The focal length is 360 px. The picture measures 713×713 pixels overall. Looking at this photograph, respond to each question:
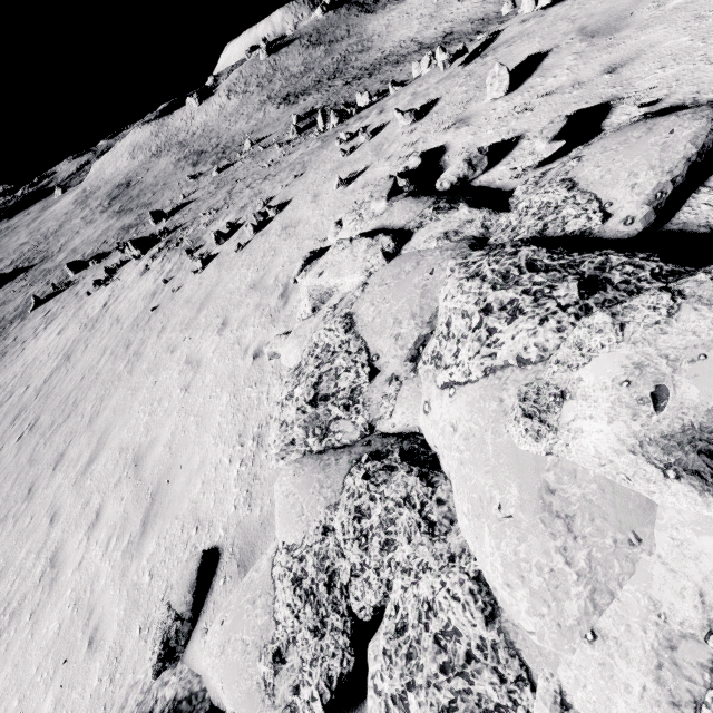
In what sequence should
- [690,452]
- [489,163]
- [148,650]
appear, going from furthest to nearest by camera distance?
[489,163] → [148,650] → [690,452]

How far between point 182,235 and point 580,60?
2200 cm

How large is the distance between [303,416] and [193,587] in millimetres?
2129

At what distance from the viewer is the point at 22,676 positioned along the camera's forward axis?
197 inches

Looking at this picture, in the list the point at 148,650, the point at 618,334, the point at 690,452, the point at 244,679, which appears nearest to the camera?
the point at 690,452

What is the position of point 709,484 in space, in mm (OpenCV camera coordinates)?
(1492, 540, 1509)

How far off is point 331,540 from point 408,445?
931mm

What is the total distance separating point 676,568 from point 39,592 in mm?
8679

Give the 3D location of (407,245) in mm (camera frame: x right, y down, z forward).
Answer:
(592, -1294, 4160)

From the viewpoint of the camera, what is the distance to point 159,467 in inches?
232

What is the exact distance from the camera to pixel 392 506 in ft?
8.21

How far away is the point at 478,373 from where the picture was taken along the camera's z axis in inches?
98.8

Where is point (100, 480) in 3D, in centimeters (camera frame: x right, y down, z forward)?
(-510, 248, 711)

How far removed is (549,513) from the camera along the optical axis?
180 cm

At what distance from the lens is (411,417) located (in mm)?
3035

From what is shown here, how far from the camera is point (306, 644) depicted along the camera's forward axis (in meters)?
2.45

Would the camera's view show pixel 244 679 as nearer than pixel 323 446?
Yes

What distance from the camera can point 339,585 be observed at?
8.24ft

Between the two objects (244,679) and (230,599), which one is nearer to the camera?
(244,679)

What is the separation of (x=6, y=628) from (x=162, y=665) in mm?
5040

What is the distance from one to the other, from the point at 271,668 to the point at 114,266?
31.9m

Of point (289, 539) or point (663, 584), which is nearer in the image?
point (663, 584)

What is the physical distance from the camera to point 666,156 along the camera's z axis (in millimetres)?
2646
